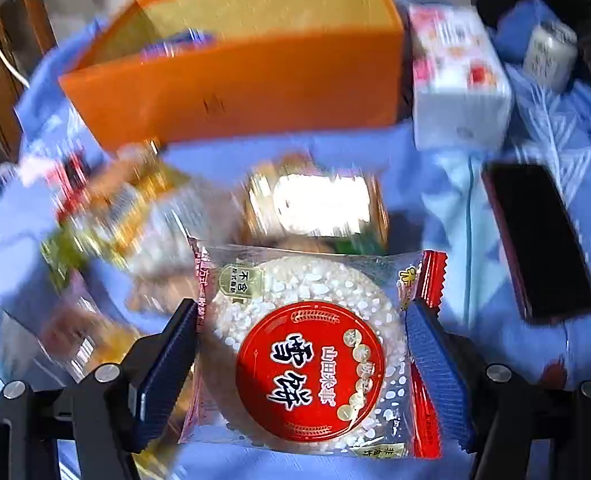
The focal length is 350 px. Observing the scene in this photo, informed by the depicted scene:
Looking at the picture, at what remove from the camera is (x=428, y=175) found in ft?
0.977

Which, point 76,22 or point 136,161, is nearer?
point 136,161

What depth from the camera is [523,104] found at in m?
0.319

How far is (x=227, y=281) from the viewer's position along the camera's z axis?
11.9cm

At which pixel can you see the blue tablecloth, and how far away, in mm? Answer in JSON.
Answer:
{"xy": [462, 224], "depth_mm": 267}

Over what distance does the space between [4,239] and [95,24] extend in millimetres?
415

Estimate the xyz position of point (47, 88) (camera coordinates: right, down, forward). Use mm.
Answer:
(-455, -263, 473)

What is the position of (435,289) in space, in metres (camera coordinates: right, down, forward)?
(0.050, 0.018, 0.118)

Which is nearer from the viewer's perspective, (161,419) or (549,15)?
(161,419)

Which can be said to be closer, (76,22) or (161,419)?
(161,419)

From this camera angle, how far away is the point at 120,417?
6.5 centimetres

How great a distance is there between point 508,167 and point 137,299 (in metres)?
0.355

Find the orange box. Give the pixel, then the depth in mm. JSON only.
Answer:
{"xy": [247, 76], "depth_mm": 282}

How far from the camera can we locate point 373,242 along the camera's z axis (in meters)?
0.220

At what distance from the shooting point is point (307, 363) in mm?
109

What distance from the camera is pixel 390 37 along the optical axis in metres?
0.241

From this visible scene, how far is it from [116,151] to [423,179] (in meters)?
0.342

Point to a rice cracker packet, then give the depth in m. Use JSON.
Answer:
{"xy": [309, 349], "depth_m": 0.110}

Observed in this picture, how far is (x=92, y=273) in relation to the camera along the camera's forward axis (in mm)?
297

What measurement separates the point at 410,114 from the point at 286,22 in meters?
0.239
